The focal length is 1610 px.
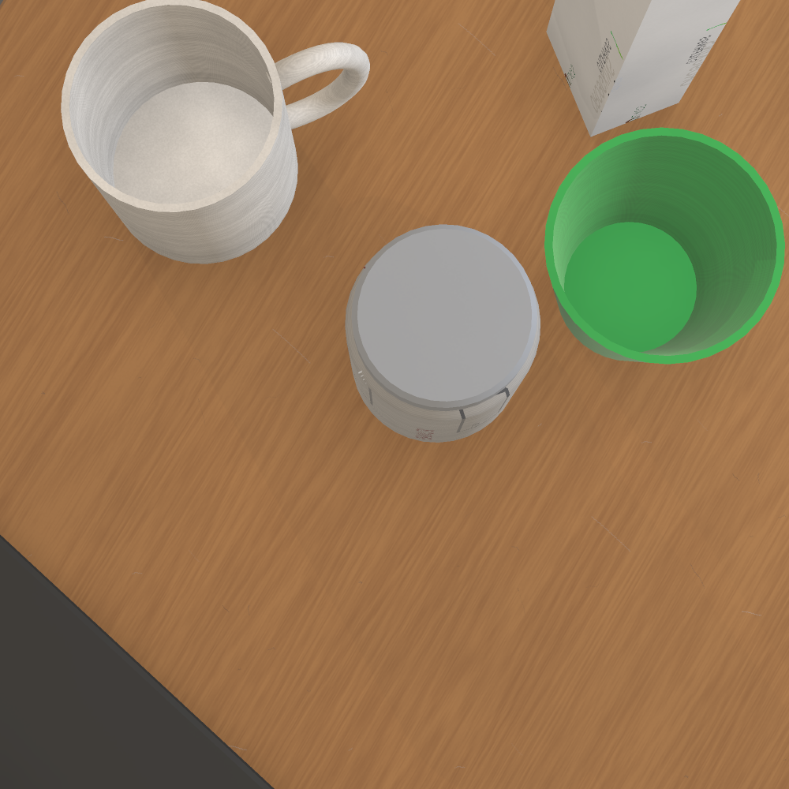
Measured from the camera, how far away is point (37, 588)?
2.116 ft

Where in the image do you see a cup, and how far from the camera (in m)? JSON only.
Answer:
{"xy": [663, 247], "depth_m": 0.667}

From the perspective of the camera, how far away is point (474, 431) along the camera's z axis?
2.112ft

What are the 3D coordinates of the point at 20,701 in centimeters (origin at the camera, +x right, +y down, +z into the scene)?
(-14.9, 12.2, 64.0)

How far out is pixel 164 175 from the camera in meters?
0.670

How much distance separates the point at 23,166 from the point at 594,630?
1.002ft

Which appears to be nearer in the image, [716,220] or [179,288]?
[716,220]

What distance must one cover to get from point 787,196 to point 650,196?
7.1cm

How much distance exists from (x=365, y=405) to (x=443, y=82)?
0.462 ft

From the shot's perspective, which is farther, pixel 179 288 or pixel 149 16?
pixel 179 288

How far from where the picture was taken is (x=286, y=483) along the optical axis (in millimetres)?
660

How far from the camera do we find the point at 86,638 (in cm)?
64.3

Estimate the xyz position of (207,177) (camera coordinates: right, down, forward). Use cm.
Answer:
(-7.8, -9.1, 67.0)

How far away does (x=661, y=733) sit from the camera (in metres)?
0.649

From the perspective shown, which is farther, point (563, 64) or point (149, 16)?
point (563, 64)

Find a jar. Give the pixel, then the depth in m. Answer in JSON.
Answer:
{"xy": [441, 331], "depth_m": 0.550}

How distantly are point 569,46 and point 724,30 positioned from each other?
0.077 metres

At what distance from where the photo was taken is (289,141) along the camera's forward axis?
62.4 cm

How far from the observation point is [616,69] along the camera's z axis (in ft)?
1.942
